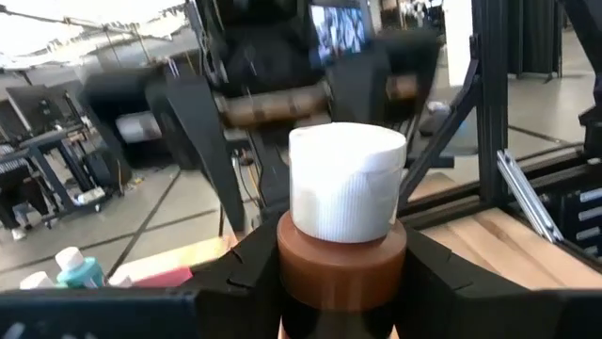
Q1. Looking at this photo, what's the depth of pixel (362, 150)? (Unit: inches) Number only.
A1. 2.4

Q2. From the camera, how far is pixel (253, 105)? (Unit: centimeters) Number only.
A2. 16.7

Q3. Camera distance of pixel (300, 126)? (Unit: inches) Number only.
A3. 7.2

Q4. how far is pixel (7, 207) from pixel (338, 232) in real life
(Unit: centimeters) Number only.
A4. 452.1

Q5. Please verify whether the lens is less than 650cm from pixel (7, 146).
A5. Yes.

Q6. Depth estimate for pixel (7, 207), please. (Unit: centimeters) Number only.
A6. 324.3

